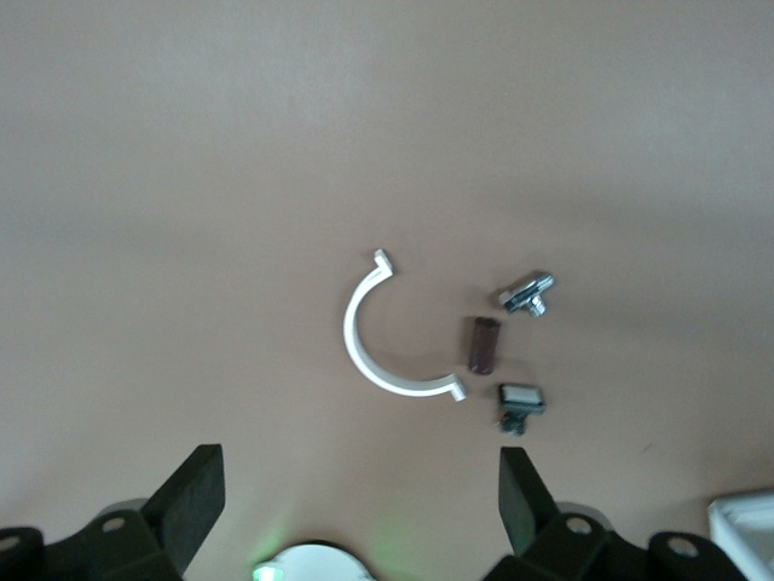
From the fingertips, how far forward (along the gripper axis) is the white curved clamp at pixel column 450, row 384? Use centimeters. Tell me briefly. About 38.4 cm, forward only.
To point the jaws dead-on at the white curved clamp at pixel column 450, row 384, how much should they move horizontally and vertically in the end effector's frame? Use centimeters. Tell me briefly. Go 8.0 cm to the right and 7.6 cm down.
